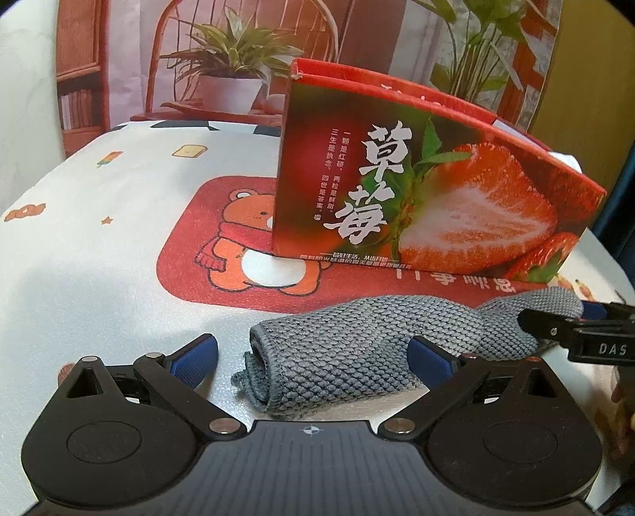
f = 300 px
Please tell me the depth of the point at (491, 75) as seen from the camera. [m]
0.473
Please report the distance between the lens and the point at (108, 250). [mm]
193
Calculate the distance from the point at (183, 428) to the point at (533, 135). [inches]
33.6
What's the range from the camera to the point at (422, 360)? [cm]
11.9
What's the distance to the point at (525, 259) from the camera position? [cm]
22.9
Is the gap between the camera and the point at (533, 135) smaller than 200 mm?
no
